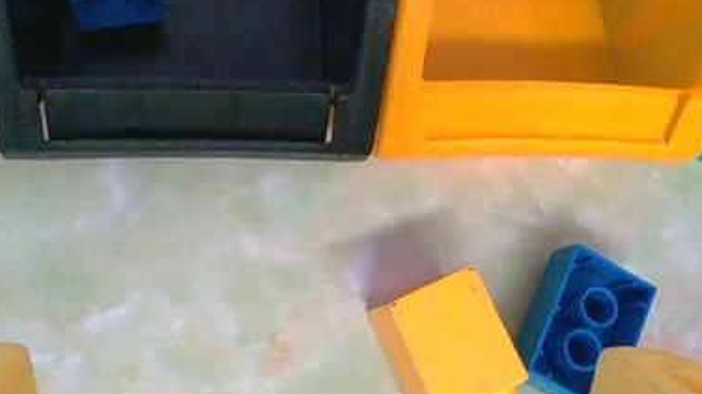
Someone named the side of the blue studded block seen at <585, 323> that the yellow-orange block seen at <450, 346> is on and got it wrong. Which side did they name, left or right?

Right.

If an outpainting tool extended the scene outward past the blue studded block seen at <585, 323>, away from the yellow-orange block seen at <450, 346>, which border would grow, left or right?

Right.

